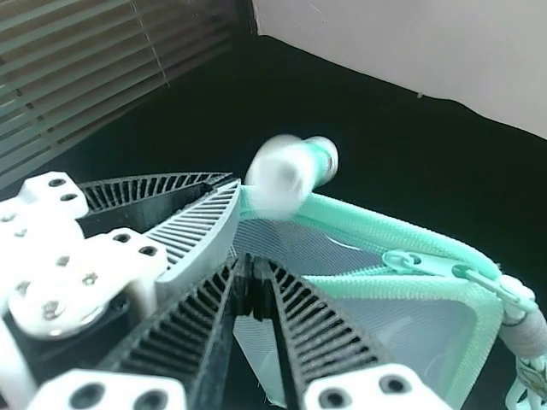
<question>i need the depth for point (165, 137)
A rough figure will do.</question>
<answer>Around 24 in.</answer>
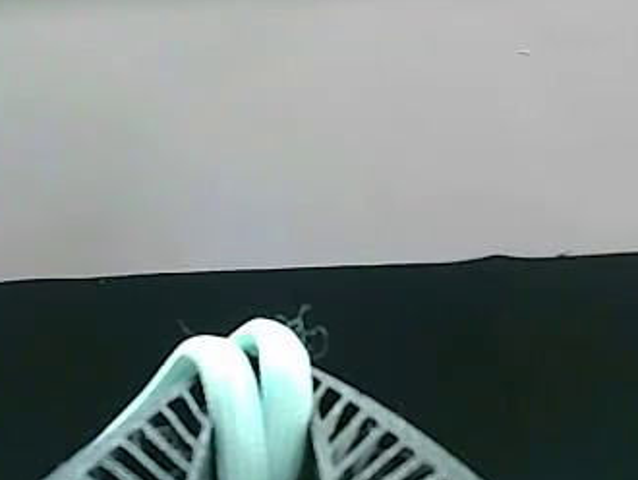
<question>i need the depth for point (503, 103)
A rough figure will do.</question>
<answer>Around 20 in.</answer>
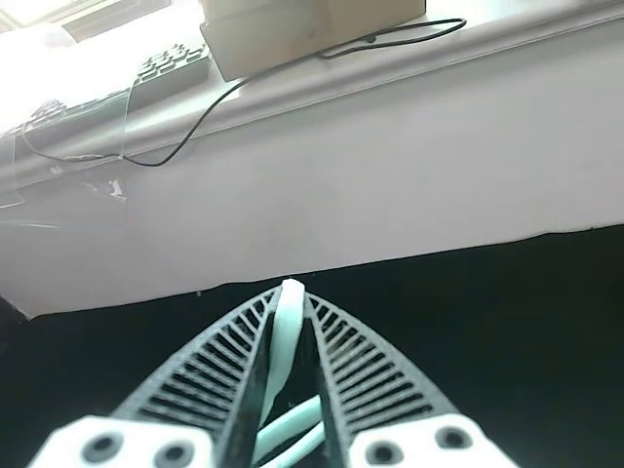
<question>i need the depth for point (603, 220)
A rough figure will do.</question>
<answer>Around 19 in.</answer>
